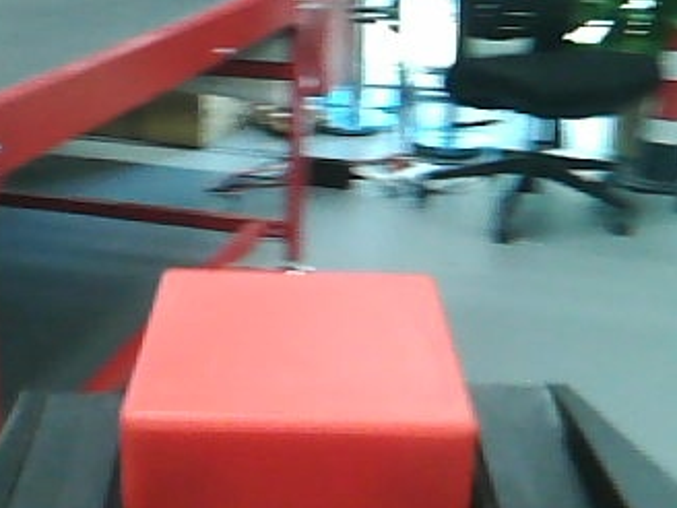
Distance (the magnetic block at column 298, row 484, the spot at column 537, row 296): 99.1 inches
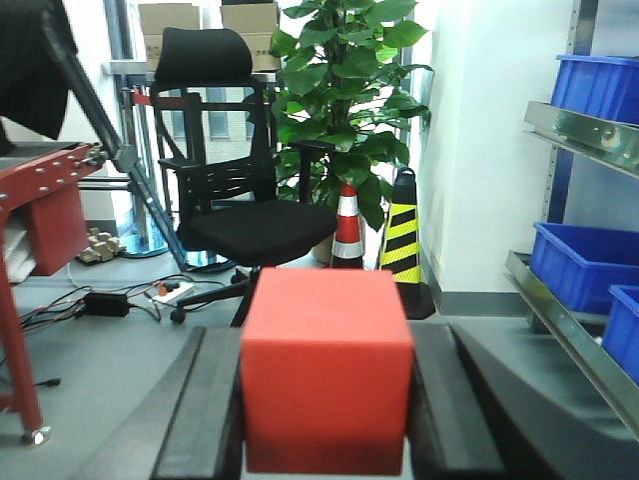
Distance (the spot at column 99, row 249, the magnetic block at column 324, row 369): 110.3 inches
